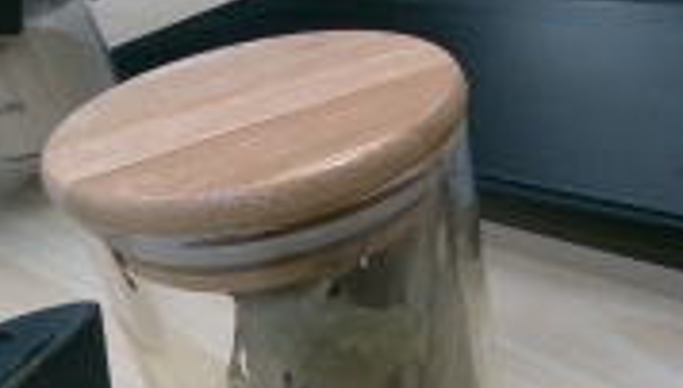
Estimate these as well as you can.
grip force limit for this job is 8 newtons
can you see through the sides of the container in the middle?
yes, they're clear
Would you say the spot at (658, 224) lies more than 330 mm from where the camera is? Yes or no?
No
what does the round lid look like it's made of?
it looks like it's made of wood.
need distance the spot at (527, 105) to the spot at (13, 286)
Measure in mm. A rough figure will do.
186 mm
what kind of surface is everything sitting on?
a pale, light-toned tabletop
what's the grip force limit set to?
8 newtons
